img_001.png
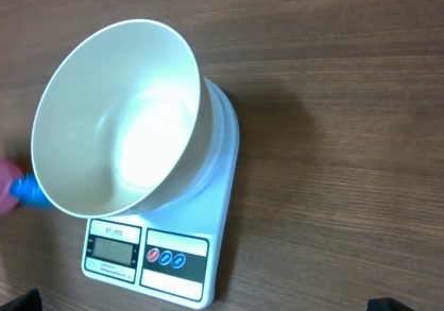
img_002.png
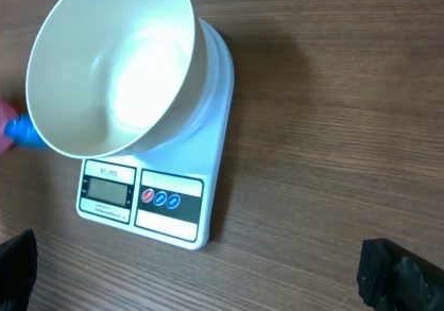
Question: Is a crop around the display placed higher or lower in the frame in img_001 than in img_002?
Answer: lower

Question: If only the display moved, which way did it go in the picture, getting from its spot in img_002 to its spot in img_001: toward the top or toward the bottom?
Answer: toward the bottom

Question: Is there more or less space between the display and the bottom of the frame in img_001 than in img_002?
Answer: less

